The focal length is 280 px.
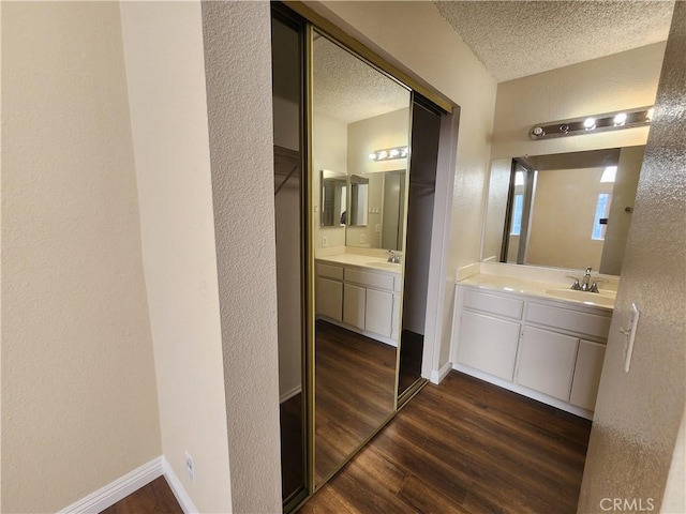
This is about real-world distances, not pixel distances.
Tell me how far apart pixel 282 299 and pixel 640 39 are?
280 cm

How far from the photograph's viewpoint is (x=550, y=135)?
226 centimetres

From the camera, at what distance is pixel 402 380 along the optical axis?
2234mm

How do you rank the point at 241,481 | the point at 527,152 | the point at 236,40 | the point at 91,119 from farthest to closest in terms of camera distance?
the point at 527,152 > the point at 91,119 > the point at 241,481 > the point at 236,40

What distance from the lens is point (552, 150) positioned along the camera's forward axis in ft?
7.48

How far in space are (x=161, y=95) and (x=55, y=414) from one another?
4.45ft

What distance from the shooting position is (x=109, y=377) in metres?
1.27

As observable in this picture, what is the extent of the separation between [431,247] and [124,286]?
1.99 m

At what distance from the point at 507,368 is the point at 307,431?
170cm

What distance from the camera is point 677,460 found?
43 centimetres

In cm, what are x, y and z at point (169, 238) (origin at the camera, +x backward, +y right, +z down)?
(-104, -65, -7)

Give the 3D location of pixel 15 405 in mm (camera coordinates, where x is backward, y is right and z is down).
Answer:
(-1052, -1251, 567)

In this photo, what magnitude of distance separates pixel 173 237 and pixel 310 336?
706 millimetres

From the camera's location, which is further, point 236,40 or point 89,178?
point 89,178

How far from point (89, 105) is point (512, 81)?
2950mm

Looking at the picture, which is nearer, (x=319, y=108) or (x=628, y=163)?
(x=319, y=108)

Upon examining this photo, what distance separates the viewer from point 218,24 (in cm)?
70

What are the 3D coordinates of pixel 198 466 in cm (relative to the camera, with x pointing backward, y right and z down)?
(-111, -58, 85)

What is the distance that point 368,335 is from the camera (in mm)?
2006

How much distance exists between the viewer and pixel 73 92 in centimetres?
106

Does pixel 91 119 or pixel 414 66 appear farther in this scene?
pixel 414 66

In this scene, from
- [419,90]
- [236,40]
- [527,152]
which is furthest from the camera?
[527,152]

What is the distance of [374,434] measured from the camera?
180cm
